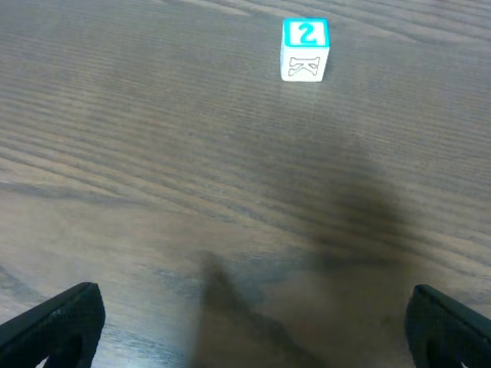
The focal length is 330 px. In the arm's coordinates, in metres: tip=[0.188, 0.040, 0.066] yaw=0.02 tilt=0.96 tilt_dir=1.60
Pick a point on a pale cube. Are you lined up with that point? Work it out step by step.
Pale cube: at (305, 34)
Where the gripper would land if it went straight down: (250, 328)
Offset right in the picture ≈ 0.034 m
Offset up in the picture ≈ 0.175 m
Picture right, in the arm's axes = (cos(yaw), sin(yaw)) = (cos(0.02), sin(0.02)) = (1.000, 0.020)
Picture up, in the arm's axes = (-sin(yaw), cos(yaw)) = (-0.020, 1.000)
Move = offset right · picture right + offset up · picture up = 0.034 · (1.000, 0.020) + 0.175 · (-0.020, 1.000) = (0.031, 0.176) m
Target = tip + move = (0.188, 0.040) + (0.031, 0.176) = (0.219, 0.216) m
Length of the move = √(0.031² + 0.176²) = 0.179 m
Lined up (within 0.02 m)? 0.179 ≥ 0.02, so no
